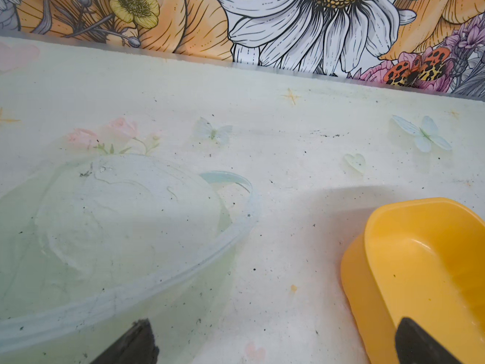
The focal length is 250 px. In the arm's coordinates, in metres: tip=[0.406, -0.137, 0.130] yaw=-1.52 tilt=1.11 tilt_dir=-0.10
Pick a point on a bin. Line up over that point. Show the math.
Bin: at (447, 267)
Spot straight below the gripper: (231, 362)
Error right in the picture ≈ 0.245 m
Error up in the picture ≈ 0.089 m
Picture right, in the arm's axes = (cos(yaw), sin(yaw)) = (cos(-1.52), sin(-1.52)) = (0.051, -0.999)
Picture up, in the arm's axes = (-sin(yaw), cos(yaw)) = (0.999, 0.051)
Move = error right × picture right + error up × picture up = 0.245 × (0.051, -0.999) + 0.089 × (0.999, 0.051) = (0.101, -0.240) m
Goal = tip + move = (0.406, -0.137) + (0.101, -0.240) = (0.507, -0.377) m
Length of the move = √(0.101² + (-0.240)²) = 0.260 m
Lined up before the move (within 0.02 m)? 0.260 ≥ 0.02, so no
